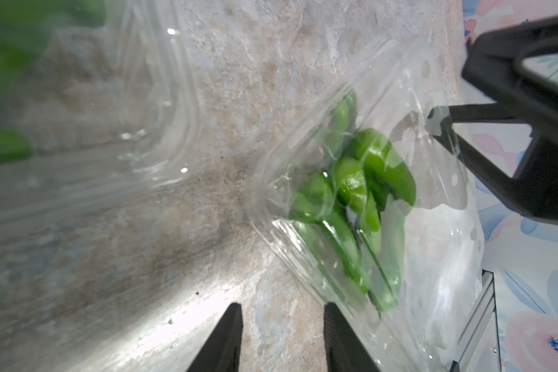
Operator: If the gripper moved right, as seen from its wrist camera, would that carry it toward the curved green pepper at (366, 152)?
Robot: yes
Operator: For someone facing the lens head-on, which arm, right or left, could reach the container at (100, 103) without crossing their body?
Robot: right
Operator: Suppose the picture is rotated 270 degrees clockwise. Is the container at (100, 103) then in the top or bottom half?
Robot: bottom
